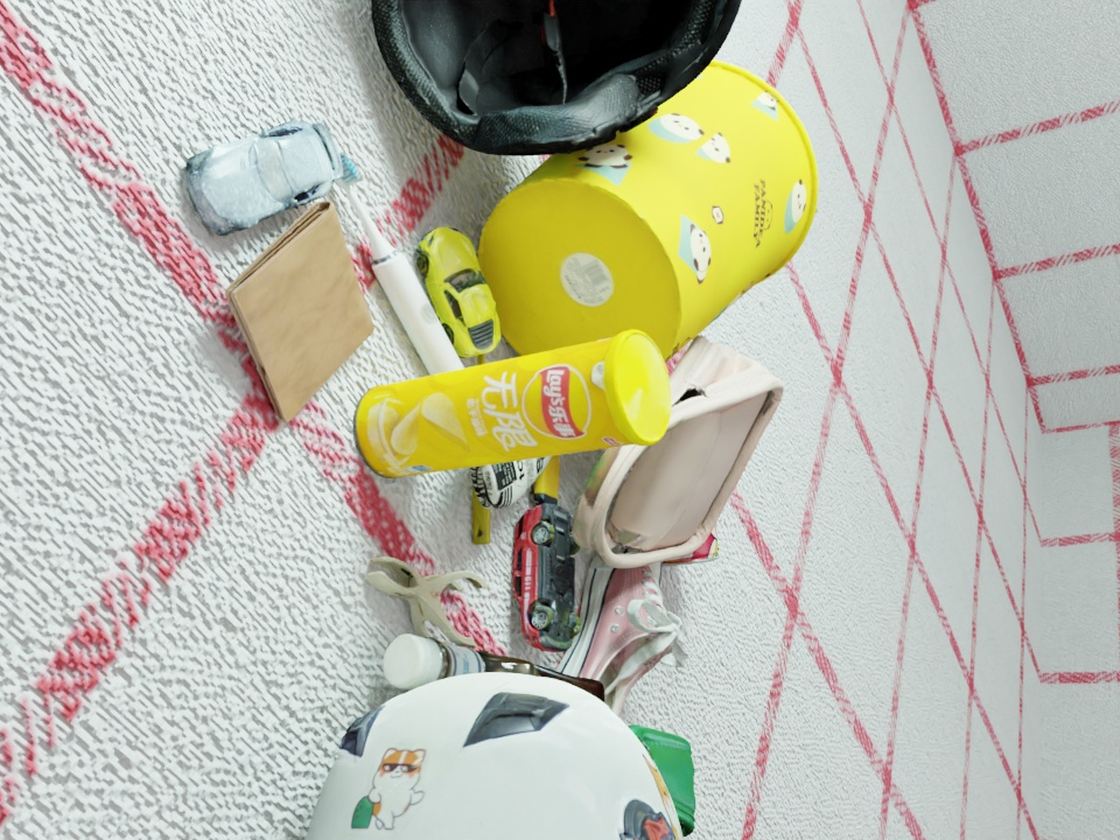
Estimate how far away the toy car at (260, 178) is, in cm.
68.9
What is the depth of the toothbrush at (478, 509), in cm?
86.0
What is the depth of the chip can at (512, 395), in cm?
71.1
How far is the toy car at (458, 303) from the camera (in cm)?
83.7
